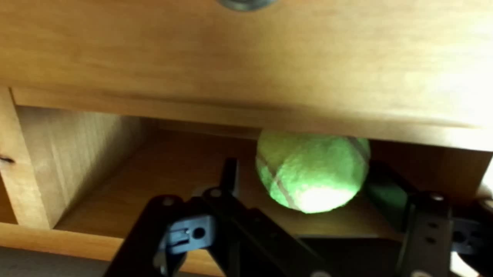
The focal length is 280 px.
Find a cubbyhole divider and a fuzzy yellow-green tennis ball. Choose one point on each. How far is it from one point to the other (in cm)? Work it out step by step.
Cubbyhole divider: pixel (35, 173), depth ≈ 13.4 cm
Fuzzy yellow-green tennis ball: pixel (314, 169), depth ≈ 14.7 cm
Gap in the image plane ≈ 13.6 cm
Depth gap = 14.7 − 13.4 = 1.3 cm
Straight-line distance = √(gap in the image plane² + depth gap²) = √(13.6² + 1.3²) = 13.7 cm
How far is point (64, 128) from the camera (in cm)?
14.5
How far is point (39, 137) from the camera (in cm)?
13.2
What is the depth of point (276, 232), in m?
0.088
